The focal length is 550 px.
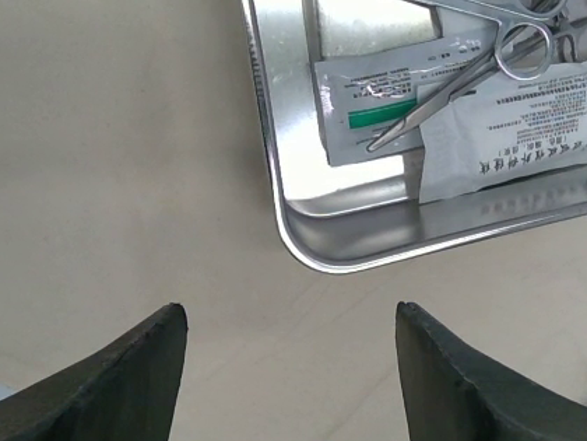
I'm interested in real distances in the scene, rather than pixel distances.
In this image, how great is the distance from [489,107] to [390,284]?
3.98 inches

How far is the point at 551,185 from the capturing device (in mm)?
270

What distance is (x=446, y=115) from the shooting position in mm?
246

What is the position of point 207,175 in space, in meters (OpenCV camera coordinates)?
(-0.037, -0.020, 0.242)

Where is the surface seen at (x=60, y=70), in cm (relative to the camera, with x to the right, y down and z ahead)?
(-9.0, -5.8, 21.5)

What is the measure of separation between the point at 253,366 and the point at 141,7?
17.6 cm

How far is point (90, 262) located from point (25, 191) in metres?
0.040

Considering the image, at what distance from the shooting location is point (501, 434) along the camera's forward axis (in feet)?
0.222

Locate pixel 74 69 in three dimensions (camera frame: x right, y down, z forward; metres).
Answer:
(-0.085, -0.059, 0.216)

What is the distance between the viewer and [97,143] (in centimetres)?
22.8

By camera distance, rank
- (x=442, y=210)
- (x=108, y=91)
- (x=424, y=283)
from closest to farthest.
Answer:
(x=108, y=91) < (x=442, y=210) < (x=424, y=283)

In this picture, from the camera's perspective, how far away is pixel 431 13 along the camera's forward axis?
0.235m

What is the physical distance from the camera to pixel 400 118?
0.243m

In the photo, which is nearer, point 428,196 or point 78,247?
point 78,247

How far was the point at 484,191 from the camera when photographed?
0.272 meters

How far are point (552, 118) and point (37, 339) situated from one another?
26.4cm

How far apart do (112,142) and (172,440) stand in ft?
0.521

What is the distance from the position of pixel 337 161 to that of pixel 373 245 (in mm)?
43

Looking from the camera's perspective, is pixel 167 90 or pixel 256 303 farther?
pixel 256 303

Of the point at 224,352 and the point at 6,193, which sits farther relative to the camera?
the point at 224,352

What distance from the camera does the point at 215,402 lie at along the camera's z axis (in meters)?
0.285

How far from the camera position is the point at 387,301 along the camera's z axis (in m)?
0.285

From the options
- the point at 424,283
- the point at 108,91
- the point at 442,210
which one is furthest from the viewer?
the point at 424,283
